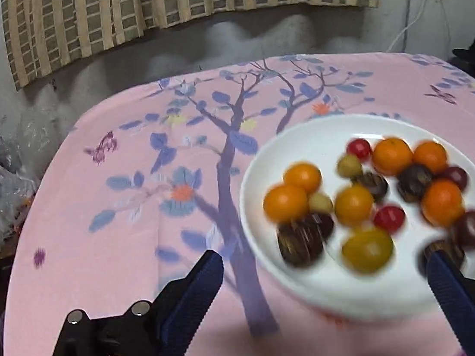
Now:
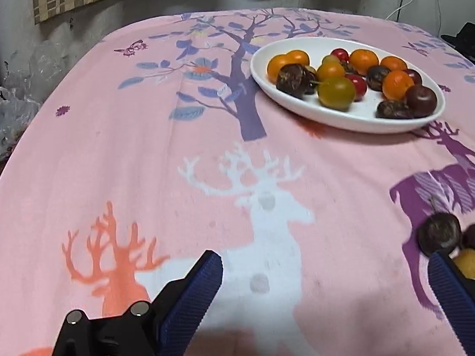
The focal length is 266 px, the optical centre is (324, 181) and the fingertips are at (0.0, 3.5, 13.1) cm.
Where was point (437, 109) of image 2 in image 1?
out of view
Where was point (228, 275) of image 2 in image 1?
out of view
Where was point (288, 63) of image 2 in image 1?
[291, 206]
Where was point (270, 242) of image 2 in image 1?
out of view
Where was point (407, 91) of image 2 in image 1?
[456, 218]
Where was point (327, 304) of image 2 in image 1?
out of view
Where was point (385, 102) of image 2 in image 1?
[429, 240]
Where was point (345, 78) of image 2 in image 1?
[376, 221]
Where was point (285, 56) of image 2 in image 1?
[285, 187]
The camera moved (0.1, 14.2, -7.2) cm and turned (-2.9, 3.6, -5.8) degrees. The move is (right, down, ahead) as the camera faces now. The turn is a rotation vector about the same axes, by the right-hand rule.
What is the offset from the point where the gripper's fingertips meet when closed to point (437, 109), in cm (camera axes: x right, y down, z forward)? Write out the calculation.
Match in image 1: out of view, so can't triangulate
Depth by eye ≈ 29.1 cm
Right of the camera ≈ 13.6 cm
Down from the camera ≈ -8.6 cm
From the fingertips = (right, down, depth) − fingertips = (13.6, -8.6, 29.1) − (0.0, 3.5, 13.1) = (13.6, -12.1, 16.0) cm
Would the fingertips close on that exact spot? no
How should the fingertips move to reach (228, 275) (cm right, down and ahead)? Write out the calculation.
Match in image 1: out of view, so can't triangulate
Depth by eye ≈ 15.4 cm
Right of the camera ≈ -6.1 cm
Down from the camera ≈ 6.0 cm
From the fingertips = (right, down, depth) − fingertips = (-6.1, 6.0, 15.4) − (0.0, 3.5, 13.1) = (-6.1, 2.5, 2.3) cm
Would the fingertips close on that exact spot? no
